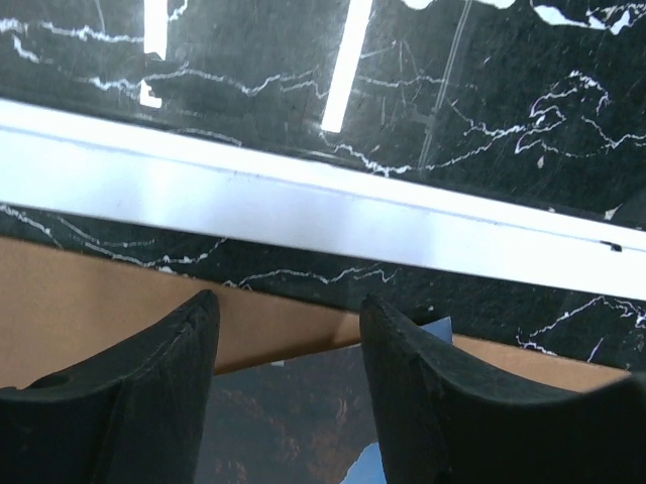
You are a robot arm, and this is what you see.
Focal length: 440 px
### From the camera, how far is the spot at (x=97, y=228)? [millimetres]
It's about 132 millimetres away.

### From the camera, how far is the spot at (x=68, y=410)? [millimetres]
It's about 48 millimetres away.

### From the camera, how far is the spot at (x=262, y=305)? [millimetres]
It's about 155 millimetres away.

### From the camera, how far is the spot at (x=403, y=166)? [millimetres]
It's about 152 millimetres away.

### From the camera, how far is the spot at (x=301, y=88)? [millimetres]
It's about 135 millimetres away.

